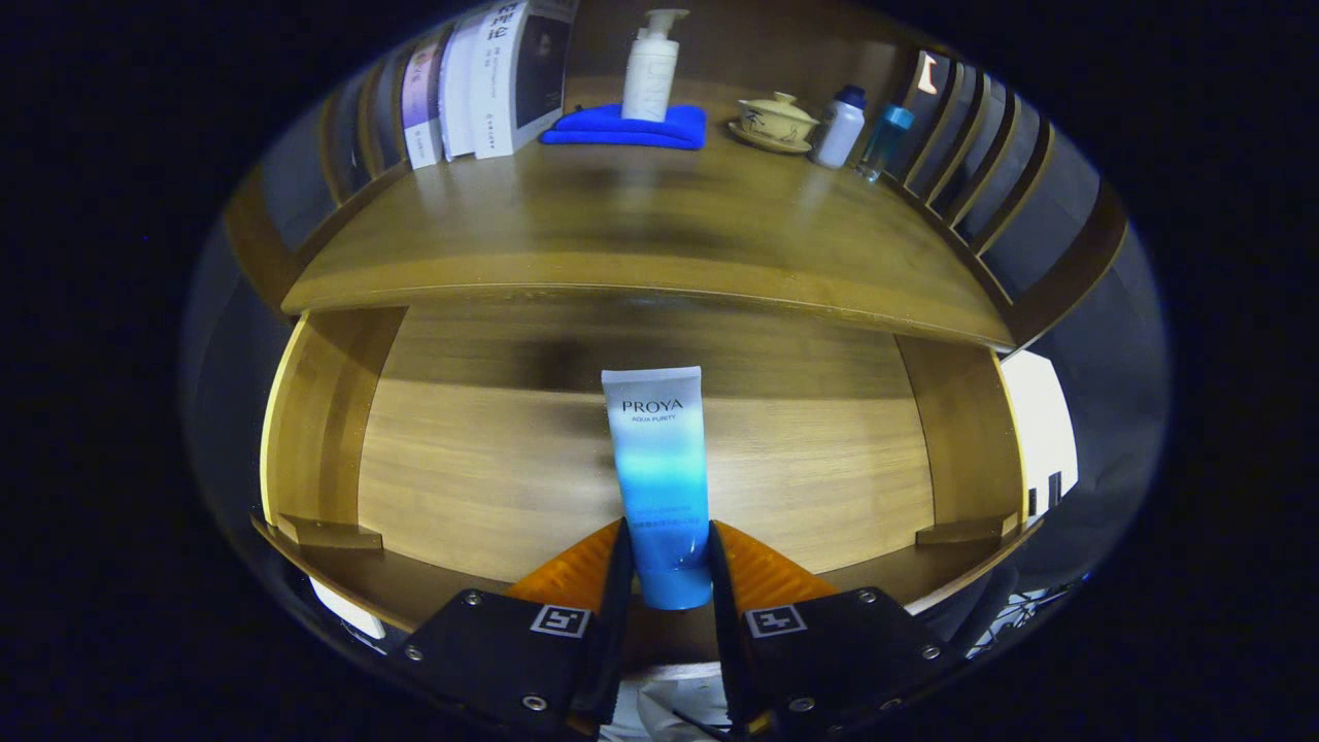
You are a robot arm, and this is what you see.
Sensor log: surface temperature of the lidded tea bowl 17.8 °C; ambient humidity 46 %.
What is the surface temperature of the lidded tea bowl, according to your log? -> 17.8 °C
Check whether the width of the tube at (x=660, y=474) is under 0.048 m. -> yep
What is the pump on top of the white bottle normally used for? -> Dispensing the bottle's contents
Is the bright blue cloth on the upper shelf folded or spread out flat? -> Folded
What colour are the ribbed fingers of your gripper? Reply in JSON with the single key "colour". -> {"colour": "orange"}
